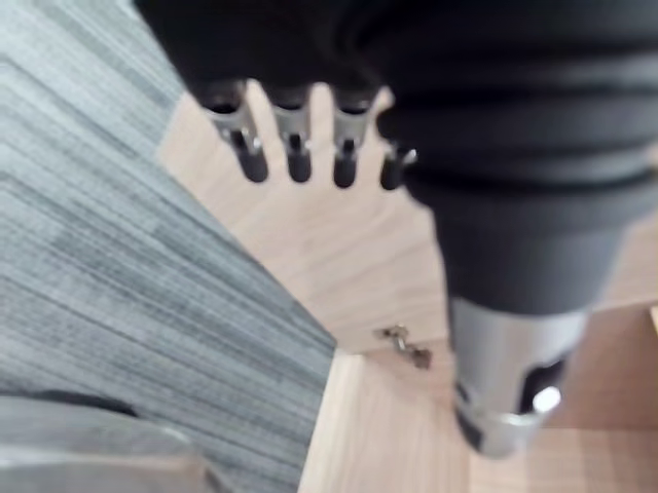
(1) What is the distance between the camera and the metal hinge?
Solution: The camera is 477mm from the metal hinge.
